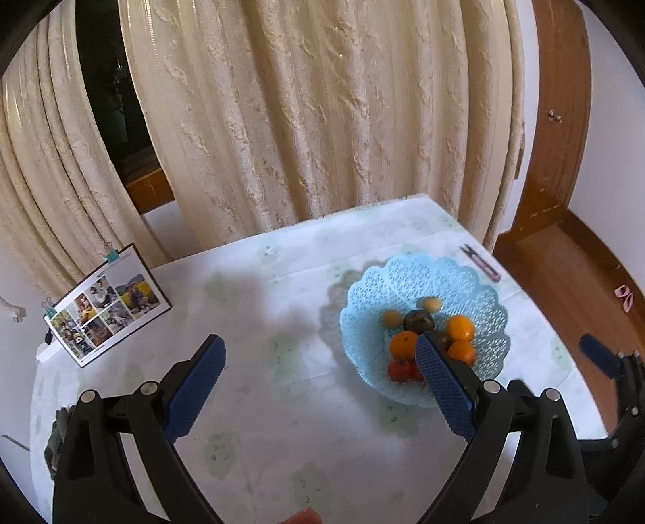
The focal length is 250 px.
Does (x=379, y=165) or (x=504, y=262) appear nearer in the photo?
(x=379, y=165)

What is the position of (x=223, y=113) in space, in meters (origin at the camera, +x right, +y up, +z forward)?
(-0.206, 0.326, 0.430)

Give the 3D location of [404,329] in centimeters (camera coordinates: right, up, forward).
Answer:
(11.1, -8.2, 30.1)

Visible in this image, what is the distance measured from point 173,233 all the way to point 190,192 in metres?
0.23

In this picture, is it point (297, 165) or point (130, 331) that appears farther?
point (297, 165)

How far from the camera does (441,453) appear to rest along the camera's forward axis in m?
0.19

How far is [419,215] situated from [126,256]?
57.8cm

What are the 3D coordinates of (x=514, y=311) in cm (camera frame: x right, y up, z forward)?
(30.4, -7.1, 29.4)

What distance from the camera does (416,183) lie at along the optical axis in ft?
2.44

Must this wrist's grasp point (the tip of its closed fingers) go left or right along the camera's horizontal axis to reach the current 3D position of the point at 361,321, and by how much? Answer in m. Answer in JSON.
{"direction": "right", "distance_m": 0.055}

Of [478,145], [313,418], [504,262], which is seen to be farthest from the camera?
[504,262]

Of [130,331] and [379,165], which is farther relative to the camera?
[379,165]

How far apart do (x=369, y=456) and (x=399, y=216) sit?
437 mm

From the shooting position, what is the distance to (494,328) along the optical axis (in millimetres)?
252

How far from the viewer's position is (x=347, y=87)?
18.57 inches

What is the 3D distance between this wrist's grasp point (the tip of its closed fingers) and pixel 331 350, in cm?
19.9

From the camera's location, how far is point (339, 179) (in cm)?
71.6

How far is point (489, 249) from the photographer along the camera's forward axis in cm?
96.0

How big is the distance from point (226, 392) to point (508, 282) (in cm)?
47.3

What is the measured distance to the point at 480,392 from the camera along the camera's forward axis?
0.205ft

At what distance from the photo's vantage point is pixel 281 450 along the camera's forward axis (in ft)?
0.74

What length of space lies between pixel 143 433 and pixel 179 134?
0.66 meters

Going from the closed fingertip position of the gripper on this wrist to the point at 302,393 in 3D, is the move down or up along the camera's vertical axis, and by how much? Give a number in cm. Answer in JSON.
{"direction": "down", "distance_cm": 12.2}

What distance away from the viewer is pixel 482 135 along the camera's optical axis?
0.62 metres

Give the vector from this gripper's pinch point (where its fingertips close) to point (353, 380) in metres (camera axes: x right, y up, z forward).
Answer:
(0.042, -0.105, 0.149)

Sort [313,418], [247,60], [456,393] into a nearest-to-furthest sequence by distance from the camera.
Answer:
[456,393] < [313,418] < [247,60]

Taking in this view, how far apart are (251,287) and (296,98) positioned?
409 millimetres
